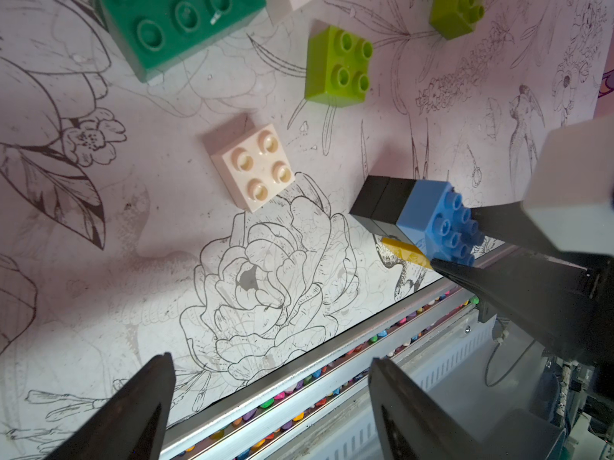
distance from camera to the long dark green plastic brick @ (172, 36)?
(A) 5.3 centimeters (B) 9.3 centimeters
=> B
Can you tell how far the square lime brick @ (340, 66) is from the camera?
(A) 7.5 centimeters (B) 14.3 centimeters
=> B
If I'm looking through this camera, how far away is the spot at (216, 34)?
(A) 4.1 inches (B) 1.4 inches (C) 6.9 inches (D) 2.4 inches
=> A
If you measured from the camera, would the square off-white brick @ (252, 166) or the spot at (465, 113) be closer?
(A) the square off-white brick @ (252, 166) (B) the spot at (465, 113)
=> A
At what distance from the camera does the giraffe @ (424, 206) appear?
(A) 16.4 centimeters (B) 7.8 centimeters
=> A
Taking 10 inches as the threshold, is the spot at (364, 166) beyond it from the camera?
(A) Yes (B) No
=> B
